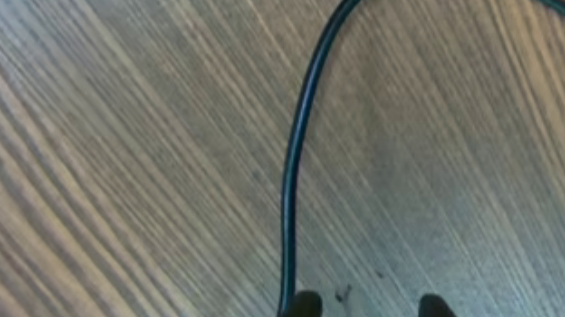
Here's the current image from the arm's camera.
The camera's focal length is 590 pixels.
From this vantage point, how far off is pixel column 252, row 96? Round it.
Maybe 17 centimeters.
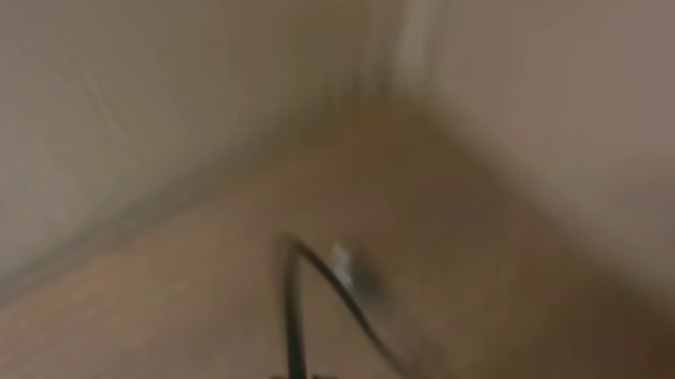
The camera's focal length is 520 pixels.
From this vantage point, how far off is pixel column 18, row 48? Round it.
Maybe 23 centimeters.
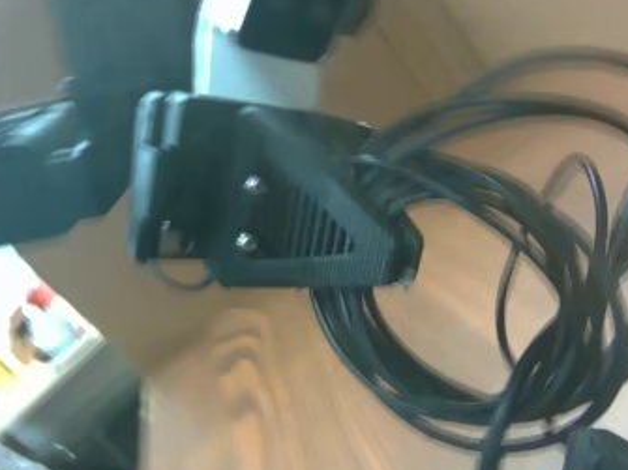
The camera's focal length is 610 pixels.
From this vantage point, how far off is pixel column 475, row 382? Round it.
Maybe 50 centimeters.
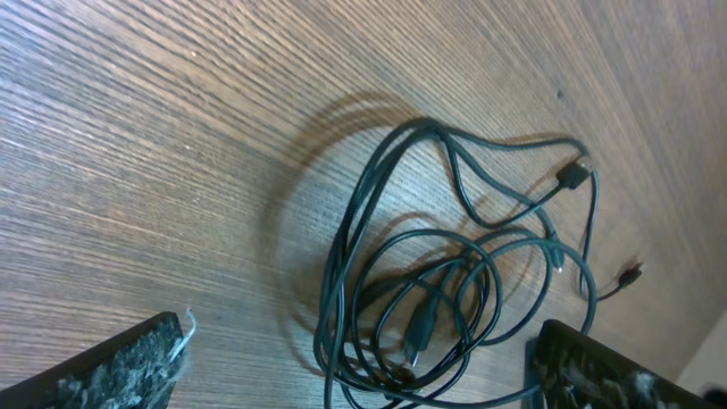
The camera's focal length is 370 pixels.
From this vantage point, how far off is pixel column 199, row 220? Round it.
Maybe 14 centimeters.
